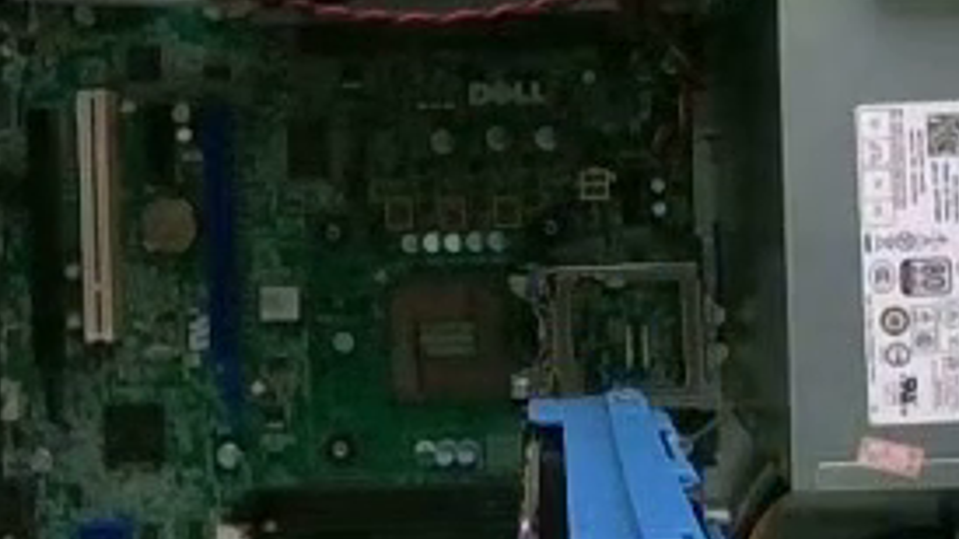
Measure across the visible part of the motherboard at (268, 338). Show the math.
Physical size ≈ 24.4 cm
Edges: (1, 343), (712, 332)
Size in the image = sqrt((712 - 1)^2 + (343 - 332)^2) = 711 px
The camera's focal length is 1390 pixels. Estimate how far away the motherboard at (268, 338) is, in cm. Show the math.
Depth = focal length * physical size / size in the image = 1390 * 24.4 / 711 = 47.7 cm
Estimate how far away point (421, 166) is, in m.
0.47
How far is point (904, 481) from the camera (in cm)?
33.4
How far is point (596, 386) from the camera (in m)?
0.47
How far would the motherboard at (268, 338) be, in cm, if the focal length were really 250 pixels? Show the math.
Depth = focal length * physical size / size in the image = 250 * 24.4 / 711 = 8.6 cm
